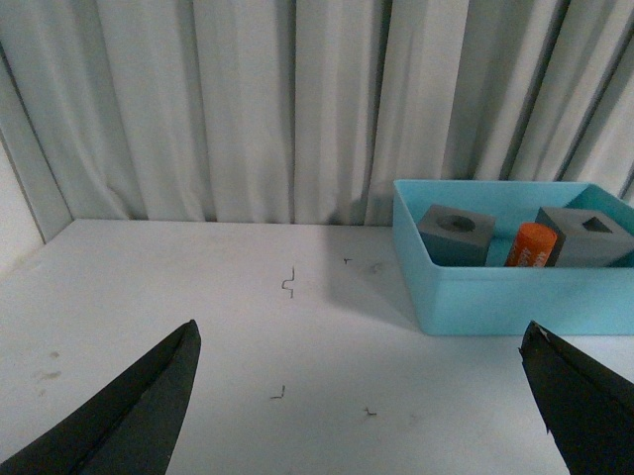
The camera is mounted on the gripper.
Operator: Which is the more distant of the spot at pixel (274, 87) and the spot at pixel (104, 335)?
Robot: the spot at pixel (274, 87)
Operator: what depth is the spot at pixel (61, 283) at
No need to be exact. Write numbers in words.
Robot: five hundred thirty-three millimetres
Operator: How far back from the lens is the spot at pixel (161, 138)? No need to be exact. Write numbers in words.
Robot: five hundred eighty-two millimetres
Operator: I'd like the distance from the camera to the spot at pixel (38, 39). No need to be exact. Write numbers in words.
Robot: five hundred four millimetres
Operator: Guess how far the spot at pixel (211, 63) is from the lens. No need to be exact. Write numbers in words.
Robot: five hundred twenty-three millimetres
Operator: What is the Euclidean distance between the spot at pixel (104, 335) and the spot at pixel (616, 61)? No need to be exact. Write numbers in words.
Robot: seven hundred forty-seven millimetres
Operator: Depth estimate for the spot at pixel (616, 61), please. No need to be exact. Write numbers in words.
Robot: five hundred thirty-three millimetres
